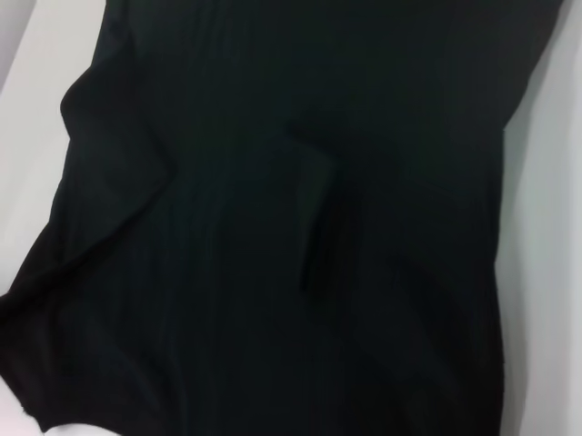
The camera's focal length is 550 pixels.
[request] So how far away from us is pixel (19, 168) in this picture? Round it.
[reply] 59 cm.
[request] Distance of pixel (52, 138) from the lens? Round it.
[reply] 56 cm.
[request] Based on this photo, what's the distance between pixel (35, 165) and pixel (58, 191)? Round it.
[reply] 8 cm.
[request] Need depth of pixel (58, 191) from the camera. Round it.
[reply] 51 cm.
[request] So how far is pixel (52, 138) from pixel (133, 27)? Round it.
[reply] 14 cm.
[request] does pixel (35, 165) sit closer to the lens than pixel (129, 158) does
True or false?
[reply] False.
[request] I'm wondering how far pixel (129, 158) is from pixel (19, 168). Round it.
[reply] 20 cm.
